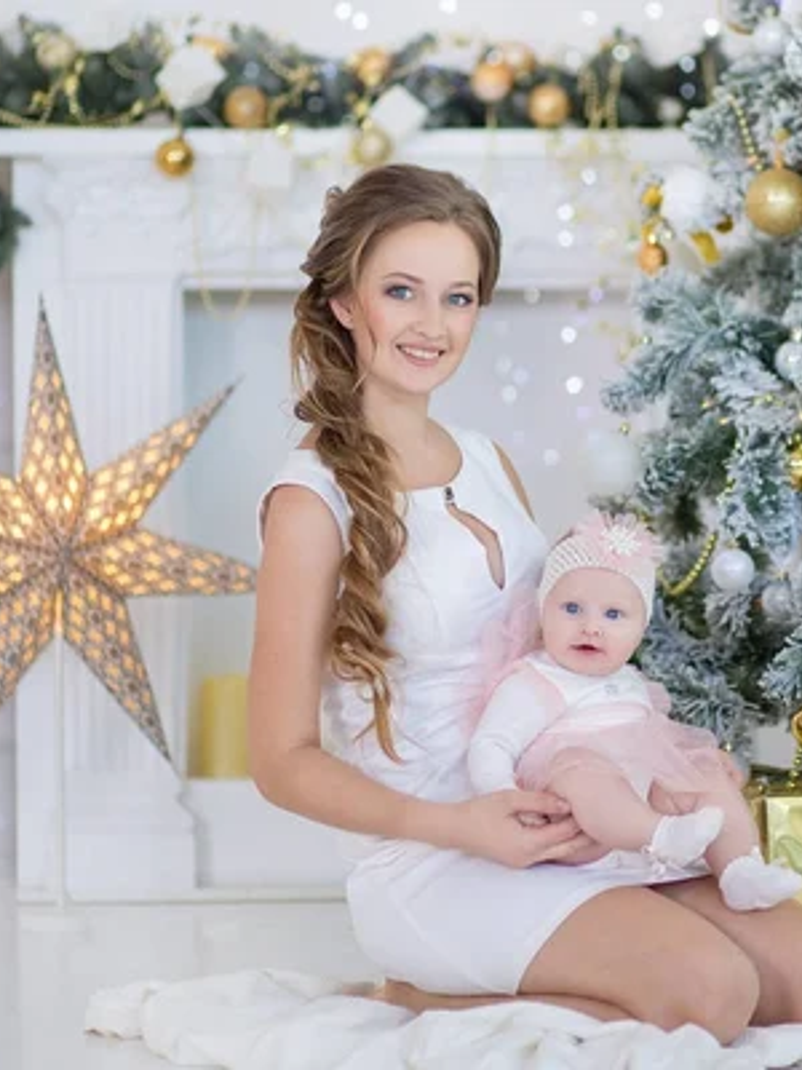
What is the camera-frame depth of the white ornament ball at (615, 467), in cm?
332.2
